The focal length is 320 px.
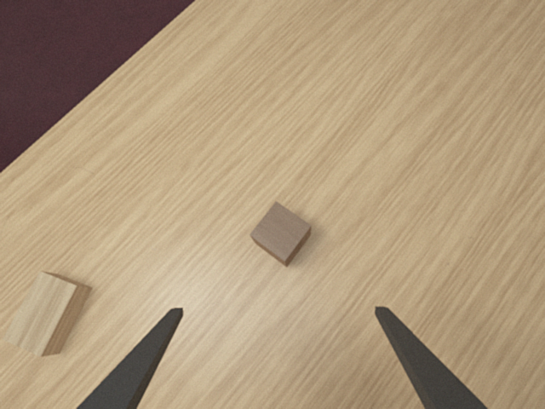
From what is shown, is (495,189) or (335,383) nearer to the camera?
(335,383)

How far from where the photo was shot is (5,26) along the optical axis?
1.562 m

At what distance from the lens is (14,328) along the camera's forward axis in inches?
9.56

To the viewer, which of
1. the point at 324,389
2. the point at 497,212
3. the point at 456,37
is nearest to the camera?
the point at 324,389

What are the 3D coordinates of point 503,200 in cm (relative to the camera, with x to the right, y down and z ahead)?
(18.7, -0.3, 26.0)

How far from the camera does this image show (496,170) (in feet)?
0.880

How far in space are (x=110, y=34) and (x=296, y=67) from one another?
5.038 feet

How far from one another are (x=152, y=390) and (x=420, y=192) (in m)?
0.261

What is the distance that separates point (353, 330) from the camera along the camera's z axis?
0.239m

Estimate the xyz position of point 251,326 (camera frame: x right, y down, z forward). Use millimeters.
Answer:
(-16, 94, 247)

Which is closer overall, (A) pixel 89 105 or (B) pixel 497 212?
(B) pixel 497 212

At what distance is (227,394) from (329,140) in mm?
221

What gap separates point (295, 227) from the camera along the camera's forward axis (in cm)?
23.5

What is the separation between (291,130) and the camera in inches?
11.74

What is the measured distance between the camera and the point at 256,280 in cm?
25.7

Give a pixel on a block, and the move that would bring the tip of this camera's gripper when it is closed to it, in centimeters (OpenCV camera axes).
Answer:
(281, 233), offset (0.4, -2.6, 9.2)

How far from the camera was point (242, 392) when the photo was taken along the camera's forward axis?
233mm

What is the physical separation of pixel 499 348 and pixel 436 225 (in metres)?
0.094
